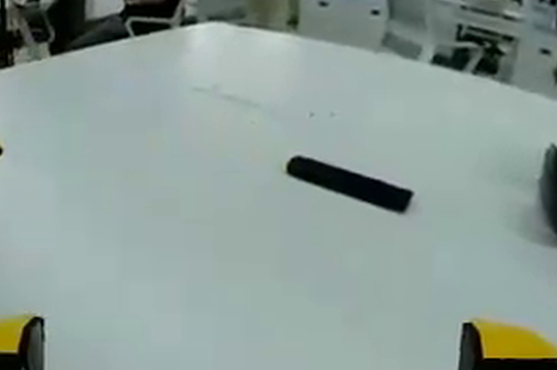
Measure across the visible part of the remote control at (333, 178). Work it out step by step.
Physical size ≈ 14.8 cm
Edges: (288, 163), (410, 203)
Size in the image = √((410 - 288)² + (203 - 163)²) = 128 px
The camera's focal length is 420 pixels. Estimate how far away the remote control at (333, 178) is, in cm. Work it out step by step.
Depth = focal length × physical size / size in the image = 420 × 14.8 / 128 = 48.6 cm
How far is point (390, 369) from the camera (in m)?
0.237
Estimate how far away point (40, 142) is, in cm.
52.0
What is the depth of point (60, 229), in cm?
35.9
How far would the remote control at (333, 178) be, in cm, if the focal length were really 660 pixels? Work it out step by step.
Depth = focal length × physical size / size in the image = 660 × 14.8 / 128 = 76.3 cm
